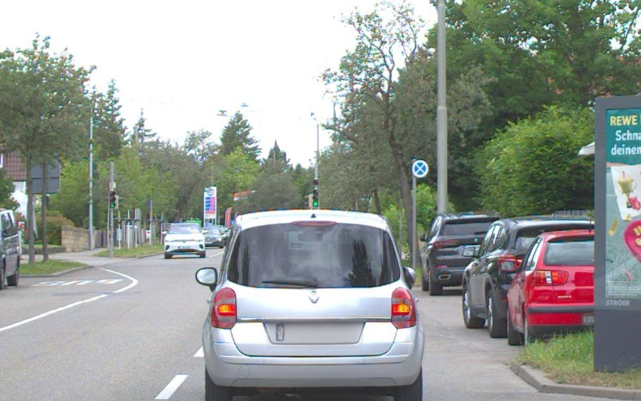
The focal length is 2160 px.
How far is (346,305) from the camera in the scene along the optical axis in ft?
50.4

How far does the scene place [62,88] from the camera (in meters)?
66.5

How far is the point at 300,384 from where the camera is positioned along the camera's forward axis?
1531cm

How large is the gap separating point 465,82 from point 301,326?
181 feet

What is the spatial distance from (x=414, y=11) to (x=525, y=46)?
15.8 feet

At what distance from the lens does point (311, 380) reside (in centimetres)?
1532

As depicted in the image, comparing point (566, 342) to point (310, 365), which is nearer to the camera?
point (310, 365)

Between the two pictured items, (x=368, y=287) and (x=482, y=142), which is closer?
(x=368, y=287)

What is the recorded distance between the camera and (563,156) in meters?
55.2

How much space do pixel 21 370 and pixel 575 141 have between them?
116 ft

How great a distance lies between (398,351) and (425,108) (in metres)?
45.3

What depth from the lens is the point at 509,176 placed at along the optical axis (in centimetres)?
6047

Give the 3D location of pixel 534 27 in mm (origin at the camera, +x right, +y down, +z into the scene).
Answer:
(6416, -5130, 64549)

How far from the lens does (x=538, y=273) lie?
26.2 meters

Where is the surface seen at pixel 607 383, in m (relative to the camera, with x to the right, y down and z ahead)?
(2.50, 1.59, 18.78)

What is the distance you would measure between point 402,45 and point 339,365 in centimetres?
4559

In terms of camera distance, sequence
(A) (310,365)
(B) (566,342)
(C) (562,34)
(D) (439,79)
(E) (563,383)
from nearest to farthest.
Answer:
(A) (310,365) < (E) (563,383) < (B) (566,342) < (D) (439,79) < (C) (562,34)

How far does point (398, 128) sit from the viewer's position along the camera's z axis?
60459 mm

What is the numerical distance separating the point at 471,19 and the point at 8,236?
79.2ft

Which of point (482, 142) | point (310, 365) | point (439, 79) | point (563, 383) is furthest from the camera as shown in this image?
point (482, 142)

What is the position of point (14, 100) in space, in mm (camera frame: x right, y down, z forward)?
(-9494, -3075, 67261)

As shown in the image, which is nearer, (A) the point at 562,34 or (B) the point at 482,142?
(A) the point at 562,34

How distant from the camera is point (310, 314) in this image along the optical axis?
15341mm
